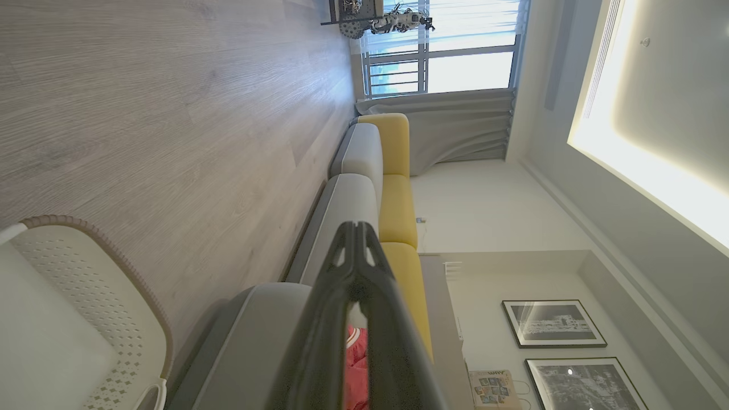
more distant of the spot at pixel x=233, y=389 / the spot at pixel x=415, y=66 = spot at pixel x=415, y=66
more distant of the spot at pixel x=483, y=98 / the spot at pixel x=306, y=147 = spot at pixel x=483, y=98
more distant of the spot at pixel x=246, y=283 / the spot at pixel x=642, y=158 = spot at pixel x=642, y=158
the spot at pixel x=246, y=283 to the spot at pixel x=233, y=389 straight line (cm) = 42
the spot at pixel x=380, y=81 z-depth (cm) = 377
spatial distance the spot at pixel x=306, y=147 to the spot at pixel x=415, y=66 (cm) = 272
